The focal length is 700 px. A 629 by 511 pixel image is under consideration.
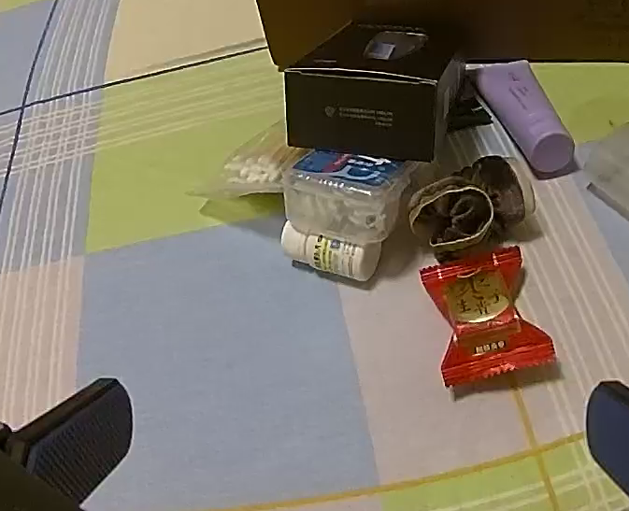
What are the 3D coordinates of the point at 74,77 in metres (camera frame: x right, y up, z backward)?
(-0.198, 0.143, -0.535)

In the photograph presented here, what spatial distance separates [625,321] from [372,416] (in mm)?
136

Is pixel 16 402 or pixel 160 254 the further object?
pixel 160 254

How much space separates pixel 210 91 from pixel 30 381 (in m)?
0.244

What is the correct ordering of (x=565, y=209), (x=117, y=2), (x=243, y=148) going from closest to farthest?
(x=565, y=209) → (x=243, y=148) → (x=117, y=2)

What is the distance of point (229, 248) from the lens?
1.310ft

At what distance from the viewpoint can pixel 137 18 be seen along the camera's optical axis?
1.861 ft

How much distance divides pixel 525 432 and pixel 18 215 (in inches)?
13.81

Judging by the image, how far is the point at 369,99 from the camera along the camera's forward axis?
336 mm

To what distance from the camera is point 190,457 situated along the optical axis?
0.326 meters

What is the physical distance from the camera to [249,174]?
0.391m

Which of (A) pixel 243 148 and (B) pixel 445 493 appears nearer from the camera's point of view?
(B) pixel 445 493

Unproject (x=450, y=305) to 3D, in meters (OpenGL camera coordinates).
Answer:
(0.065, -0.024, -0.327)

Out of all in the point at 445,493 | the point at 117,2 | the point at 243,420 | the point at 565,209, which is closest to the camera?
the point at 445,493

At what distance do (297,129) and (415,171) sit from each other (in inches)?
2.71

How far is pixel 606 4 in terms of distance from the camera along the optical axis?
41.6 cm

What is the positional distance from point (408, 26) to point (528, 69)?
0.279ft

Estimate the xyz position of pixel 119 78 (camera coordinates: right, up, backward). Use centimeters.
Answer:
(-15.5, 13.8, -52.1)

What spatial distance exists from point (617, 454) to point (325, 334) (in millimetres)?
244

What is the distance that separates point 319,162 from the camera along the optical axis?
14.23 inches

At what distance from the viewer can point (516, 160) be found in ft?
1.324

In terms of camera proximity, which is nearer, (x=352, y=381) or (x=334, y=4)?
(x=352, y=381)

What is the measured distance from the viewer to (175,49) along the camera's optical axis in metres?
0.532
